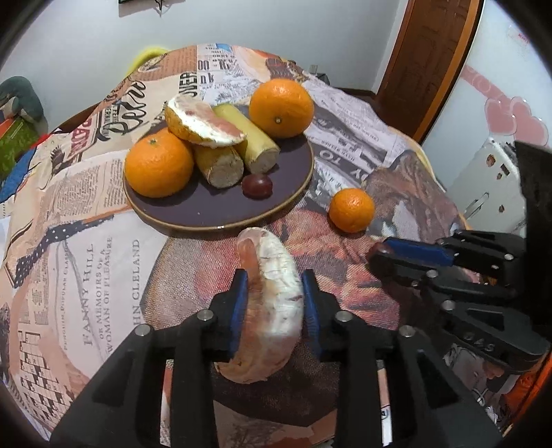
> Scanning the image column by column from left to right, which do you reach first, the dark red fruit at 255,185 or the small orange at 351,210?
The dark red fruit.
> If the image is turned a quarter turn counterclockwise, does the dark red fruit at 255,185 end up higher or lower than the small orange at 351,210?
Lower.
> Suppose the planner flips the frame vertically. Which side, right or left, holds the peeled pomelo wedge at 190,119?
Left.
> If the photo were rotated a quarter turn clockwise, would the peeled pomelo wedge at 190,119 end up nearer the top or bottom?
Top.
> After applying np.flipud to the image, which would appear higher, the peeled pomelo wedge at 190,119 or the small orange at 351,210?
The small orange.
